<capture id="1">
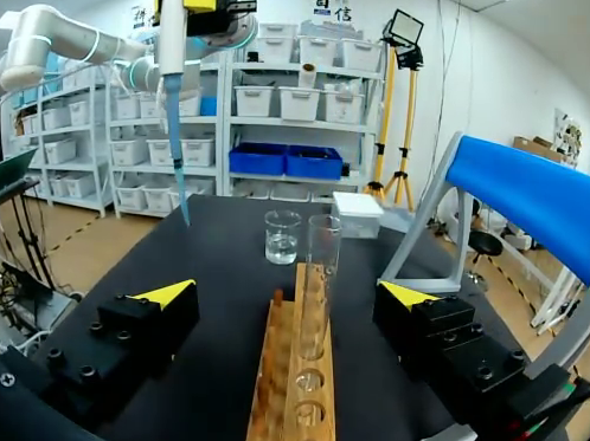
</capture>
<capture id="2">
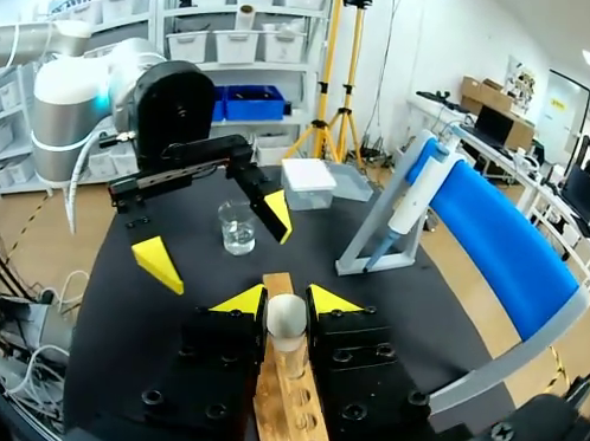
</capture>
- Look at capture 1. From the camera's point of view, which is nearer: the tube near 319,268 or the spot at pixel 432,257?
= tube near 319,268
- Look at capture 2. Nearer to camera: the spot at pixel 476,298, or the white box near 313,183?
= white box near 313,183
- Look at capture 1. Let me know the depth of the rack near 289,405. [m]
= 0.143
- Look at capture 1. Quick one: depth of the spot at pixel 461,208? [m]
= 0.328
